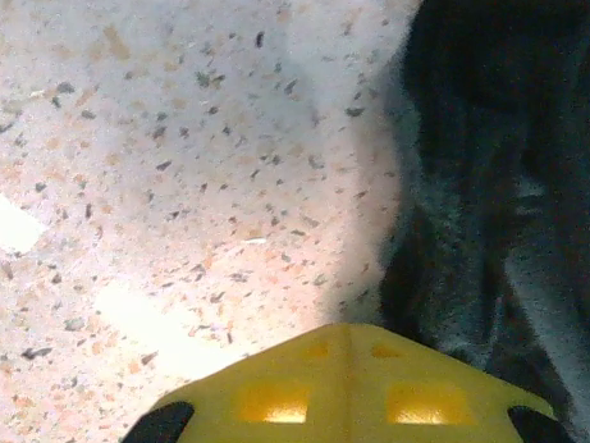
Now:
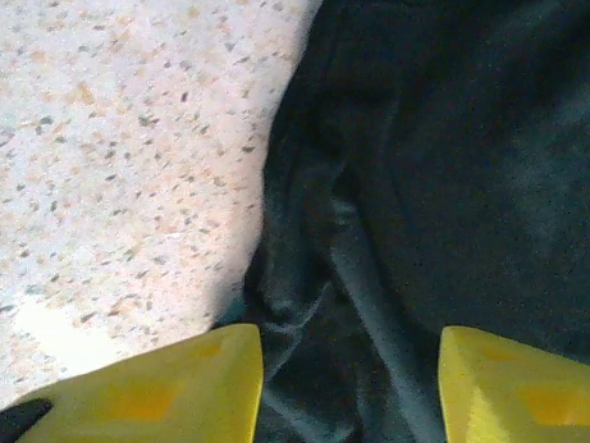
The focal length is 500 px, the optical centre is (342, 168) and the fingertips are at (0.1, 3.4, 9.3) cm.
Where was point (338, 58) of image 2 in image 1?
out of view
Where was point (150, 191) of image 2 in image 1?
[220, 181]
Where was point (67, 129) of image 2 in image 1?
[95, 99]
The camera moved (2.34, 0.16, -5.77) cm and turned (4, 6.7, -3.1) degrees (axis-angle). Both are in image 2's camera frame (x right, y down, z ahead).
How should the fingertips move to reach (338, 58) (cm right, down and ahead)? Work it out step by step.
Match in image 1: out of view, so can't triangulate
Estimated depth: about 18.4 cm
Right of the camera = (x - centre x) * depth / focal length = (338 - 342) * 18.4 / 500 = -0.1 cm
Down from the camera = (y - centre y) * depth / focal length = (58 - 168) * 18.4 / 500 = -4.0 cm
From the fingertips = (right, down, depth) - fingertips = (-0.1, -4.0, 18.4) - (0.1, 3.4, 9.3) = (-0.2, -7.4, 9.1) cm
If I closed now, would that point be between the fingertips? no
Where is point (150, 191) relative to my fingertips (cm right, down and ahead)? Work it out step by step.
Match in image 1: (220, 181)
Lens distortion: small
Corrected for the turn = (220, 181) rotated by (-4, -6.7, 3.1) degrees = (154, 209)
Disparity in y = 209 - 191 = 18 px
Pixels from centre = 209 - 168 = 41 px
Depth = (focal length * move down - pixels from centre * move ahead) / disparity = (500 * 0.16 - 41 * (-5.77)) / 18 = (80 - (-236.57)) / 18 = 316.57 / 18 = 17.6 cm
Right of the camera = (x - centre x) * depth / focal length = (150 - 342) * 17.6 / 500 = -6.8 cm
Down from the camera = (y - centre y) * depth / focal length = (191 - 168) * 17.6 / 500 = 0.8 cm
From the fingertips = (right, down, depth) - fingertips = (-6.8, 0.8, 17.6) - (0.1, 3.4, 9.3) = (-6.9, -2.6, 8.3) cm
If I closed now, would that point be between the fingertips? no
